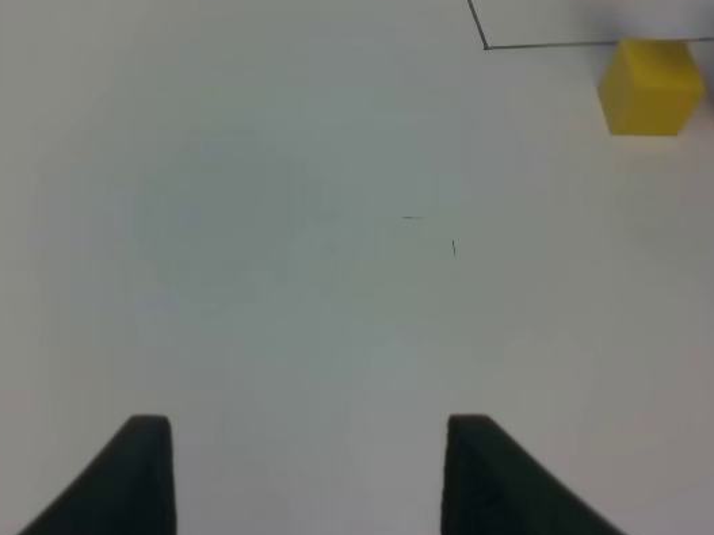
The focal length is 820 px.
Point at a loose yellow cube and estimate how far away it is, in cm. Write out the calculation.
Position in the image: (652, 86)
Edge pixels: (599, 86), (703, 89)
Size in the image = sqrt((703 - 599)**2 + (89 - 86)**2) = 104 px
Actual size ~ 5.0 cm
Distance = focal length * actual size / size in the image = 820 * 5.0 / 104 = 39.4 cm
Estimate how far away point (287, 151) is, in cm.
39.5
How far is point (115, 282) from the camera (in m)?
0.341
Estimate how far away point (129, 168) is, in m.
0.384
